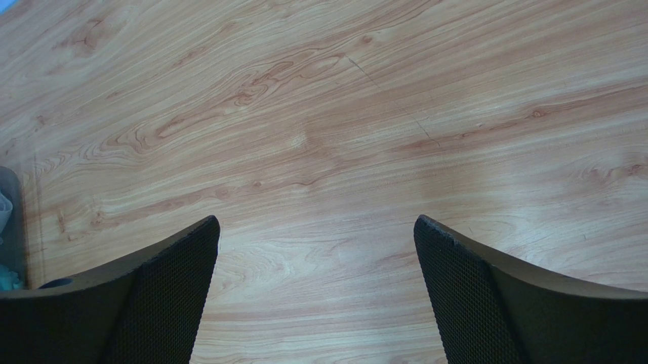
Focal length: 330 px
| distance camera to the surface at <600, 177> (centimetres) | 23.0 |
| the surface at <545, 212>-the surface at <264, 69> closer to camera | surface at <545, 212> |
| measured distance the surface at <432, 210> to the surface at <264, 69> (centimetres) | 22.9 |
